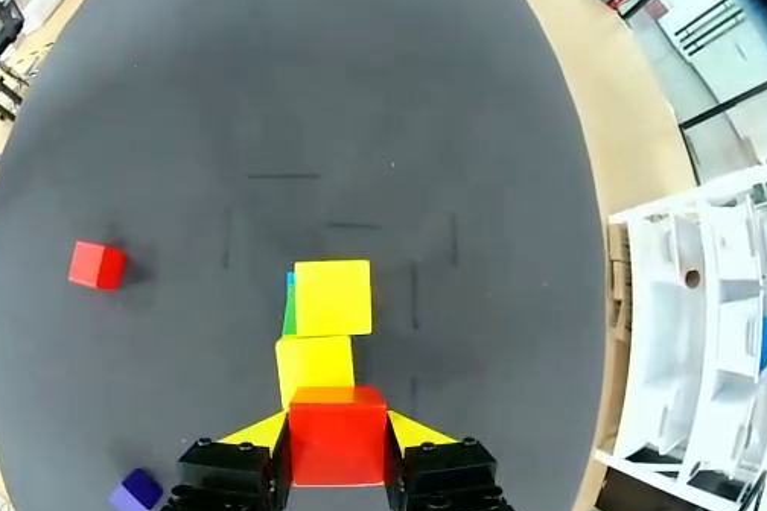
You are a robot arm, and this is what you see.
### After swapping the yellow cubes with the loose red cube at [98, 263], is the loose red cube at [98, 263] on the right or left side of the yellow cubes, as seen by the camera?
Right.

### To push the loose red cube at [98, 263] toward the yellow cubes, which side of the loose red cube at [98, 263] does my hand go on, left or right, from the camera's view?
Left.

